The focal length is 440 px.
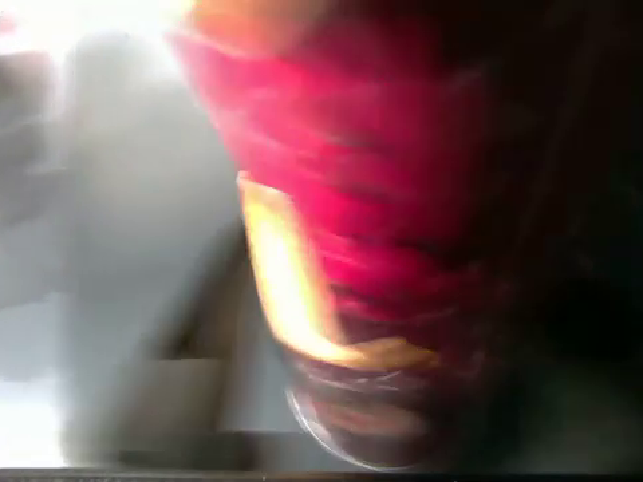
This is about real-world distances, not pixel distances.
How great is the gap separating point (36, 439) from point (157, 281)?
0.070m

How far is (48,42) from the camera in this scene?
0.360 meters

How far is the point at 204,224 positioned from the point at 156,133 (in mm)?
85

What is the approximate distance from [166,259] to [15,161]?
5.28 inches

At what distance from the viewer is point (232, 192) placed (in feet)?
0.737

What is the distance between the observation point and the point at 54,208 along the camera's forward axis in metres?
0.234

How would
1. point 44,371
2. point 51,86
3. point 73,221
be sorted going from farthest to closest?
point 51,86
point 73,221
point 44,371

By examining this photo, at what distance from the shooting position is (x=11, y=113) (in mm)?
299

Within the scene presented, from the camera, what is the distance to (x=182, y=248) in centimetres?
20.7

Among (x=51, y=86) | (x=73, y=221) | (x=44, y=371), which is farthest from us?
(x=51, y=86)

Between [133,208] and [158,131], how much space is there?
0.060 m

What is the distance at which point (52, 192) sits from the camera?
0.797ft

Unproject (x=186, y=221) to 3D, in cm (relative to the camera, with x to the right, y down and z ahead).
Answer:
(-6.5, -0.9, 21.7)

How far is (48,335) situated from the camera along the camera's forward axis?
7.36 inches

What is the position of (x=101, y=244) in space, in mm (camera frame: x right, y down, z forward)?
(-104, 2, 215)

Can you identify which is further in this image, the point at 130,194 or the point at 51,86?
the point at 51,86

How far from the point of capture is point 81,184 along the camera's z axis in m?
0.244

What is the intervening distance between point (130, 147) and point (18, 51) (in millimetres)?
186

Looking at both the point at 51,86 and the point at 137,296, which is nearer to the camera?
the point at 137,296

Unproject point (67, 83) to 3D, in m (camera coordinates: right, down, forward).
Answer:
(-0.176, -0.110, 0.315)

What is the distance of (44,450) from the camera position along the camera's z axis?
0.515 feet

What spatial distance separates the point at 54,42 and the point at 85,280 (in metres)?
0.258

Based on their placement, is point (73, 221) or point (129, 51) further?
point (129, 51)
